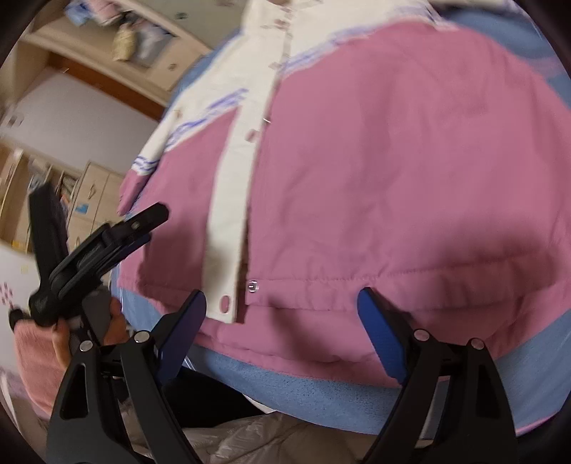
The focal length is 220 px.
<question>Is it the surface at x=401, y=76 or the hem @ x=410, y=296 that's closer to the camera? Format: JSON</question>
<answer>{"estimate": "hem @ x=410, y=296"}</answer>
